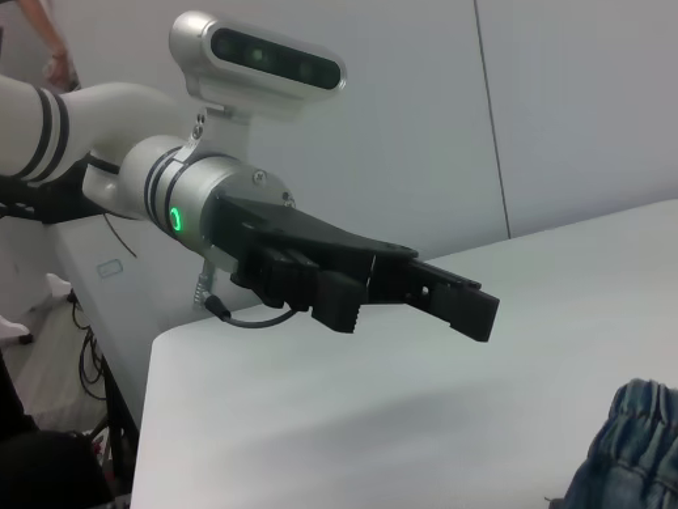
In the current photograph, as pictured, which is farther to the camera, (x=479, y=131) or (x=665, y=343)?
(x=479, y=131)

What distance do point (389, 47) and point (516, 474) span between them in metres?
0.46

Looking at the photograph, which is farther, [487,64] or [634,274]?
[487,64]

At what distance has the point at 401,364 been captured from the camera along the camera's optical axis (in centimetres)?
63.1

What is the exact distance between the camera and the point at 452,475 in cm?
48.0

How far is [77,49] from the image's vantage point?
2.409ft

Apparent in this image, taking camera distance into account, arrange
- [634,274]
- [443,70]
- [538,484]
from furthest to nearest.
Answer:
[443,70]
[634,274]
[538,484]

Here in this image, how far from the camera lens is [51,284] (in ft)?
9.08

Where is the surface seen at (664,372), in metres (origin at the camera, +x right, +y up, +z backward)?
(0.220, -0.080, -0.535)

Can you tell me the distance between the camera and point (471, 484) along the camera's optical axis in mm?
467

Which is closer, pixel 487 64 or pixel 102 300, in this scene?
pixel 487 64

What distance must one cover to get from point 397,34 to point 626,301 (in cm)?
33.4

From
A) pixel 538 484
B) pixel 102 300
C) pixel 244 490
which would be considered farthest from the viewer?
pixel 102 300

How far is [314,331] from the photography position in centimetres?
72.9

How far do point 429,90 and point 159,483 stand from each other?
46.1 centimetres

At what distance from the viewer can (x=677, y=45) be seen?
0.81m

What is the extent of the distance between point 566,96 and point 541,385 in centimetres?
37.7

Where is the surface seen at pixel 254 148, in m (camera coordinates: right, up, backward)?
(-0.084, 0.106, -0.792)

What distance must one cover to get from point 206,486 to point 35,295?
8.040 ft

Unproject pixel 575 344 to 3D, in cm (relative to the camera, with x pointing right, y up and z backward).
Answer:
(17.9, -6.8, -59.8)

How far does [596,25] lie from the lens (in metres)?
0.80

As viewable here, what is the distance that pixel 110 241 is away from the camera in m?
1.49

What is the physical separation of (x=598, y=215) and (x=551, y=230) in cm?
6.3
